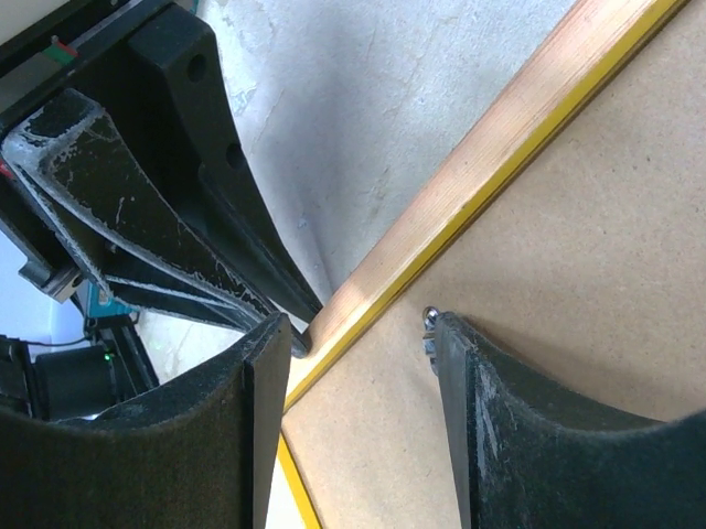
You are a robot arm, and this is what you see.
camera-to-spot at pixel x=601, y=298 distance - 11.8 cm
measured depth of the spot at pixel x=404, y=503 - 17.7 cm
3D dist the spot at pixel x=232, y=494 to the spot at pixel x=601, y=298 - 9.6 cm
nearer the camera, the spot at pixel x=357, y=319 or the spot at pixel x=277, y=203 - the spot at pixel x=357, y=319
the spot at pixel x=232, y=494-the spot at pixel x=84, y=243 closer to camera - the spot at pixel x=232, y=494
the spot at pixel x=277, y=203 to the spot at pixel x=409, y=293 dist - 10.3 cm
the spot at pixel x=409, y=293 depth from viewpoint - 16.6 cm
